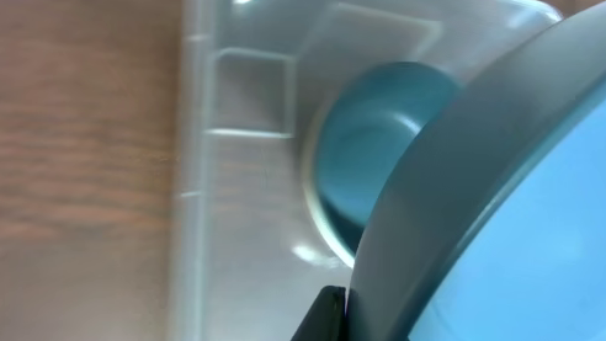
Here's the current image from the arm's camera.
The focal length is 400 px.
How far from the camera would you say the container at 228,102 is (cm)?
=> Somewhere near 34.3cm.
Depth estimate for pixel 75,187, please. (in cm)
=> The depth is 30.5cm.
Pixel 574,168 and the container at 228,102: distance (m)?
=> Approximately 0.280m.
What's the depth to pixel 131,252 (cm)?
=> 30.9cm or so.
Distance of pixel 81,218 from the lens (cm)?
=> Depth: 30.3cm.
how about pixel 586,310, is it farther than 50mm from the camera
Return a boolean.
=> true
